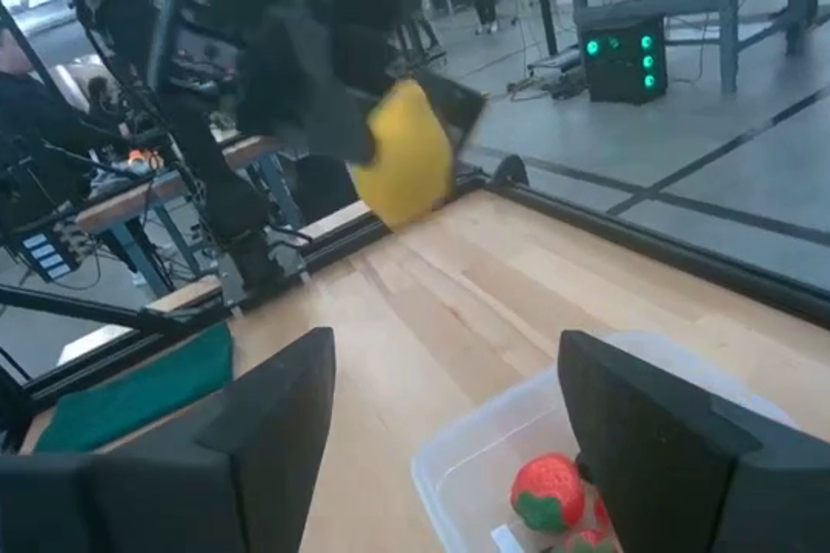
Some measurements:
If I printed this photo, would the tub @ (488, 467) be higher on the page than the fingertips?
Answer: No.
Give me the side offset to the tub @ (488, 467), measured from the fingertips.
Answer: That's 0.041 metres to the right.
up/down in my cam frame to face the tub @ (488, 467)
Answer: Camera frame says down.
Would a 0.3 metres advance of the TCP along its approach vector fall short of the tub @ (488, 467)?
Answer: no
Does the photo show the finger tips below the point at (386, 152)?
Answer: Yes.
